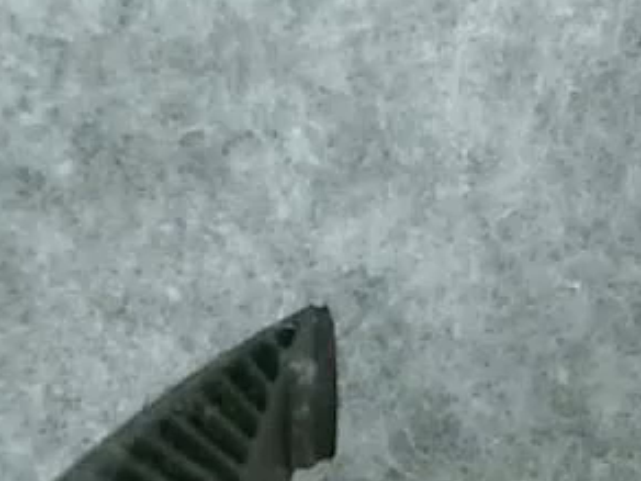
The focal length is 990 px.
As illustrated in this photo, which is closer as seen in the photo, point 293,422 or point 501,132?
point 293,422

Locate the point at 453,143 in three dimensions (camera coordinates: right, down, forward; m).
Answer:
(0.018, -0.013, 0.134)

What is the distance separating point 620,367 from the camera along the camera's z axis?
13.9cm

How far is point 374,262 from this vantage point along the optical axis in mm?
133

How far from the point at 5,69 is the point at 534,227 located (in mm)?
72

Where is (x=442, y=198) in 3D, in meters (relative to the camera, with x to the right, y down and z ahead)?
(0.017, -0.006, 0.134)

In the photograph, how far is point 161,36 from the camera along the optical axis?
0.418 feet

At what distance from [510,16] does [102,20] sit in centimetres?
5.4

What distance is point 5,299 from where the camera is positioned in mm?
126

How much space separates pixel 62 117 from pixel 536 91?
6.3 cm

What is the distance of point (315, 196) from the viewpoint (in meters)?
0.131

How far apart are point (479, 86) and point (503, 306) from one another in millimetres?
31

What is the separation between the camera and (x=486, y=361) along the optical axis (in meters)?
0.136

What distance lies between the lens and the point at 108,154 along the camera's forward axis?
0.127 metres

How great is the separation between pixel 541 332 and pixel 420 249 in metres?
0.021

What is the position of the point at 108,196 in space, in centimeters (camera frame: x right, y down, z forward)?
(-2.6, -0.6, 12.7)

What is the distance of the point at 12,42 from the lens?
4.91 inches

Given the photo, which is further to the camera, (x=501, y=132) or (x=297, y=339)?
(x=501, y=132)

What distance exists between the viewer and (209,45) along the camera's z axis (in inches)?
5.05

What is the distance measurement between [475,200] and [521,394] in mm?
28

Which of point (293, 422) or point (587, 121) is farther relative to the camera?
point (587, 121)
